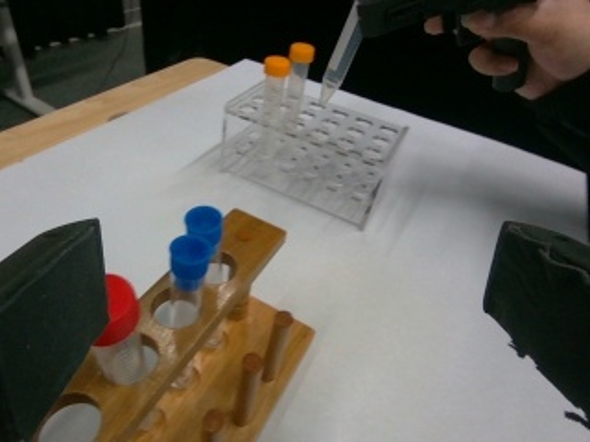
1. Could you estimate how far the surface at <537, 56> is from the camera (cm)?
30.9
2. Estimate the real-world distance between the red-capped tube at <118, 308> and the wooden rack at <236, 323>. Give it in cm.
14.5
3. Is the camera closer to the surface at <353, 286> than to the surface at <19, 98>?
Yep
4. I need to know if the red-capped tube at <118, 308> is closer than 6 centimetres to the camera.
Nope
